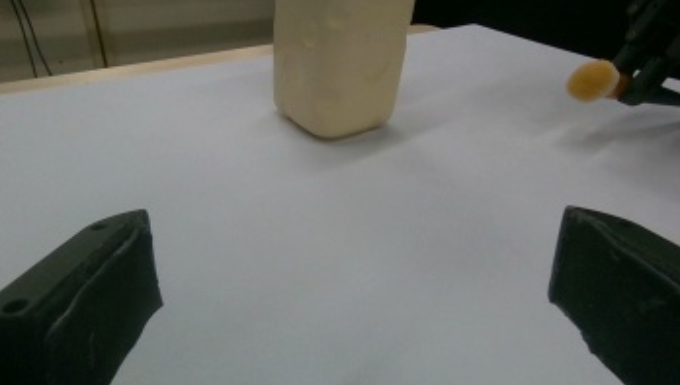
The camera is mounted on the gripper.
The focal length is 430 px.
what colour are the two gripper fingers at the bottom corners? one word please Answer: black
What's the 3D distance pixel (317, 245) to pixel (487, 81)? I need it in mm. No need to be exact. Answer: 346 mm.
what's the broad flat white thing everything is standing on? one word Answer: table
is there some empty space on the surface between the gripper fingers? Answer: yes, it's clear there
Need the closer of the spot at (342, 51) and the spot at (595, 81) to the camera. Answer: The spot at (342, 51).
How far is it from the spot at (595, 81) over to the spot at (342, 51)? I need it in mm. No need to be exact. Answer: 205 mm.
